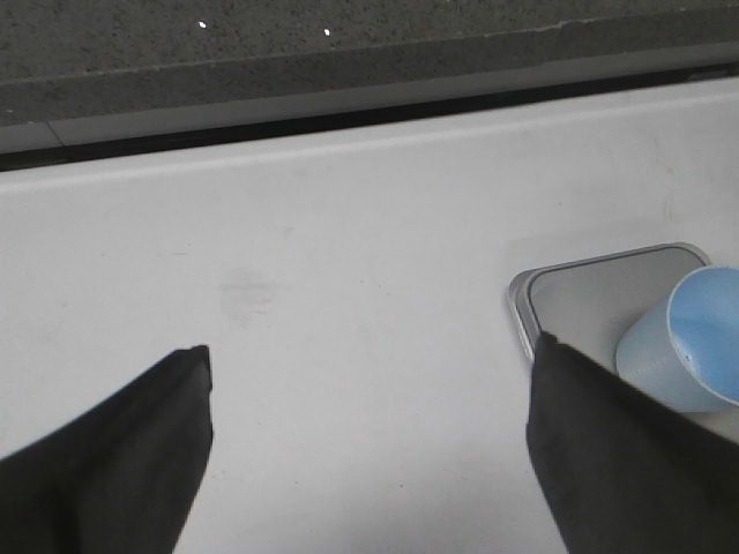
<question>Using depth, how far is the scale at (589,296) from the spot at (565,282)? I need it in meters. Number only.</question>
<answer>0.018</answer>
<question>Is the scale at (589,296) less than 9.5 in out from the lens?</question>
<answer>No</answer>
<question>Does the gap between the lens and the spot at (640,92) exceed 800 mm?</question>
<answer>No</answer>
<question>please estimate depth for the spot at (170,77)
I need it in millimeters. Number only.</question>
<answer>379</answer>
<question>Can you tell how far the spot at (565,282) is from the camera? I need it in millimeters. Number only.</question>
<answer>393</answer>
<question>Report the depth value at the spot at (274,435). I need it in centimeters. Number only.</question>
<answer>37.2</answer>
